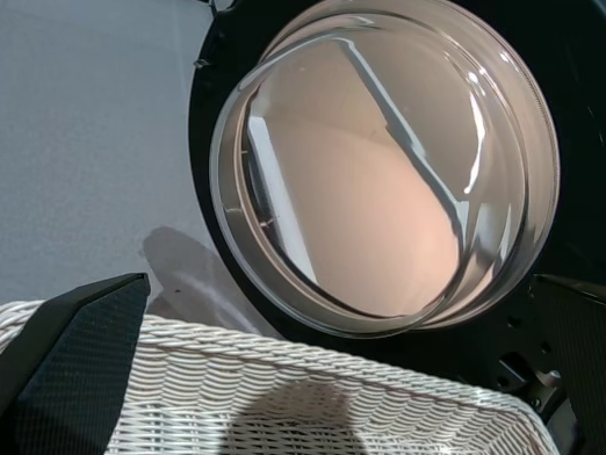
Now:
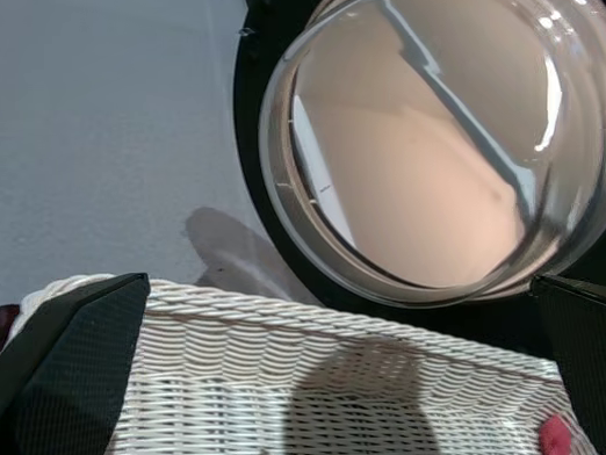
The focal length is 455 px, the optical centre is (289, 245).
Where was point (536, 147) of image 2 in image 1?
[467, 188]
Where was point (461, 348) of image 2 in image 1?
[397, 377]
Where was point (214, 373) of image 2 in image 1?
[153, 398]
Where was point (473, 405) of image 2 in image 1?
[410, 431]
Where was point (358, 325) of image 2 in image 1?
[296, 353]
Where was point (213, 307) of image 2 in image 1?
[151, 334]
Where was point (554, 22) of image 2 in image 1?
[481, 77]
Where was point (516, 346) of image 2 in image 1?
[451, 375]
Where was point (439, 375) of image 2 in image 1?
[377, 402]
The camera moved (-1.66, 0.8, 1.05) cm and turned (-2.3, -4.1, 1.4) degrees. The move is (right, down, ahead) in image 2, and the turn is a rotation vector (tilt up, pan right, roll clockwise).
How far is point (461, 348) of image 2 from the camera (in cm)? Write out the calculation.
In image 1: (397, 377)
Lens distortion: small
Without the rotation = (397, 377) rotated by (2.3, 4.1, -1.4) degrees = (434, 357)
Parallax in x = 434 - 461 = -27 px
Pixels from centre = 434 - 289 = 145 px
Depth = (focal length * move right - pixels from centre * move ahead) / parallax = (455 * (-1.66) - 145 * 1.05) / (-27) = (-755.3 - 152.25) / (-27) = -907.55 / (-27) = 33.6 cm
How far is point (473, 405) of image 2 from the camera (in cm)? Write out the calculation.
In image 1: (410, 431)
Lens distortion: small
Without the rotation = (410, 431) rotated by (2.3, 4.1, -1.4) degrees = (448, 410)
Parallax in x = 448 - 473 = -25 px
Pixels from centre = 448 - 289 = 159 px
Depth = (focal length * move right - pixels from centre * move ahead) / parallax = (455 * (-1.66) - 159 * 1.05) / (-25) = (-755.3 - 166.95) / (-25) = -922.25 / (-25) = 36.9 cm
